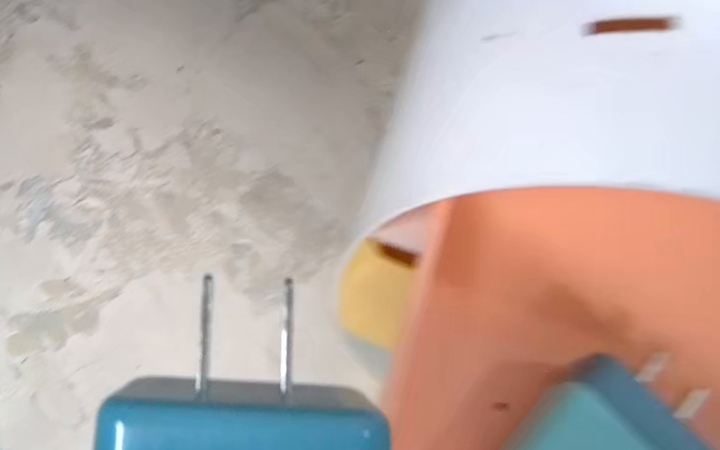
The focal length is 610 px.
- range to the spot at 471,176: 7.7in
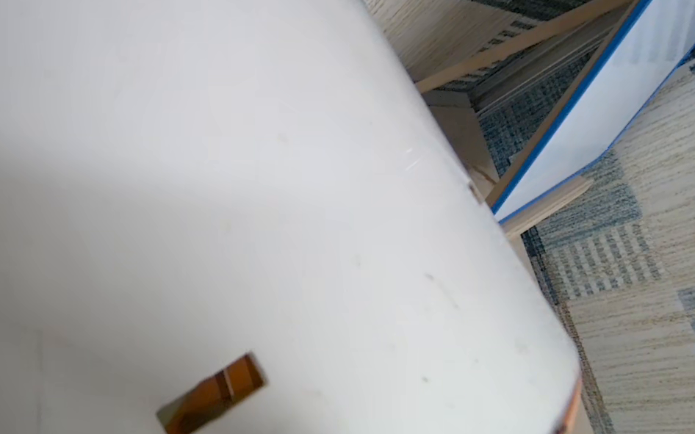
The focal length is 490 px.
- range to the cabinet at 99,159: 3.7in
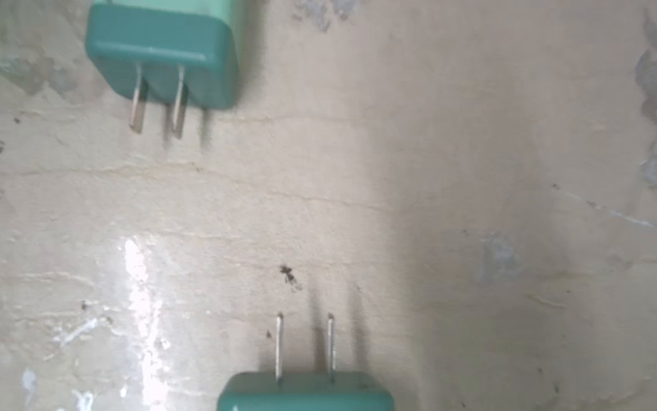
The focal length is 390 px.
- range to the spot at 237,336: 4.8in
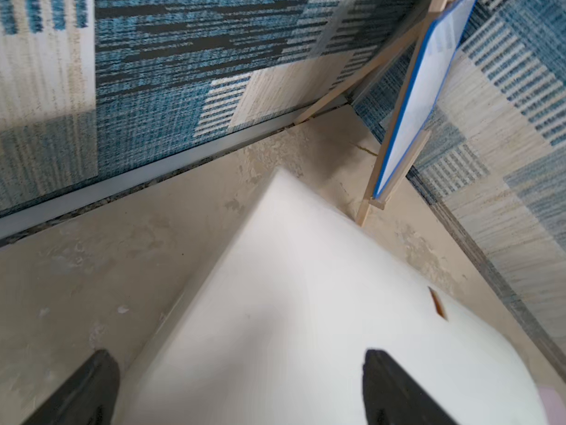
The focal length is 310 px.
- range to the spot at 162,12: 9.3in
